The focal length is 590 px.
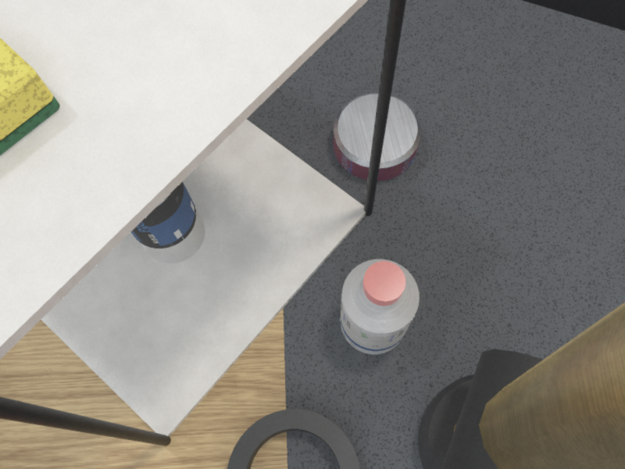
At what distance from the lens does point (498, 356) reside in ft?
1.301

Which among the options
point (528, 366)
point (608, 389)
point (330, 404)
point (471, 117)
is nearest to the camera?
point (608, 389)

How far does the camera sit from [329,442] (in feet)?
1.563

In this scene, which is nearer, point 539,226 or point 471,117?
point 539,226

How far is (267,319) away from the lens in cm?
53.3

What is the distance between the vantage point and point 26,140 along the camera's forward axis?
25.7 cm

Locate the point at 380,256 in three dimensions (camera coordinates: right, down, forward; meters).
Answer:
(0.065, 0.021, 0.560)

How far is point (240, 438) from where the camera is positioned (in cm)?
48.0

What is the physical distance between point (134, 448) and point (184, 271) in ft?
0.519

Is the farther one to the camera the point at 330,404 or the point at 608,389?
the point at 330,404

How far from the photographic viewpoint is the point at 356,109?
0.581 meters

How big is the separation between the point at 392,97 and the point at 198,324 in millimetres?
287

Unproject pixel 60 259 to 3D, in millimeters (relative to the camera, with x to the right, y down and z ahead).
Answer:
(-100, 10, 236)

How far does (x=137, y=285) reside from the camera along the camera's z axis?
1.800 ft

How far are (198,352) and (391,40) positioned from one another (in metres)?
0.318

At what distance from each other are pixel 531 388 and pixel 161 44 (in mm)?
231

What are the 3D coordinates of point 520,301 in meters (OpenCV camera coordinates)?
(0.190, 0.061, 0.540)

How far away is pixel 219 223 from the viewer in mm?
570

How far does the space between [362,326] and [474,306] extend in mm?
143

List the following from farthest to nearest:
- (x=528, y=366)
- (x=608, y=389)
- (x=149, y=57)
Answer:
(x=528, y=366) > (x=149, y=57) > (x=608, y=389)

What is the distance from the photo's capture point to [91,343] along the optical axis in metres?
0.529

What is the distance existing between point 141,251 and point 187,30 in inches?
12.70
